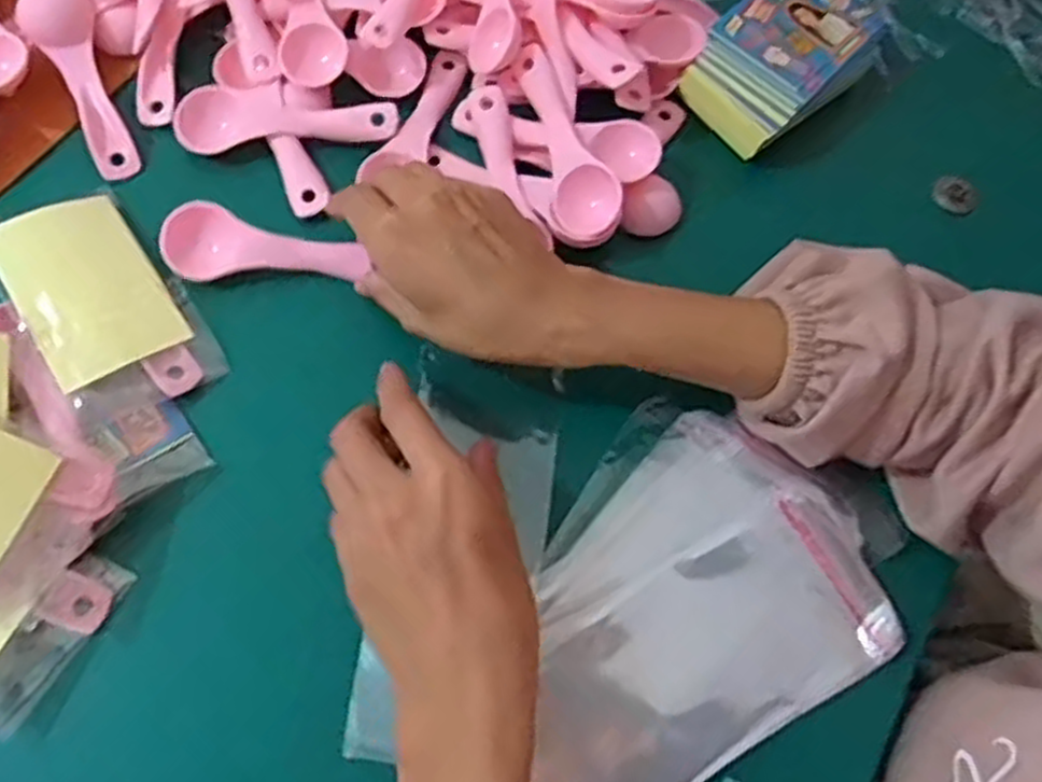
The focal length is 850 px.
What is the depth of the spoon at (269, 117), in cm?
44.9
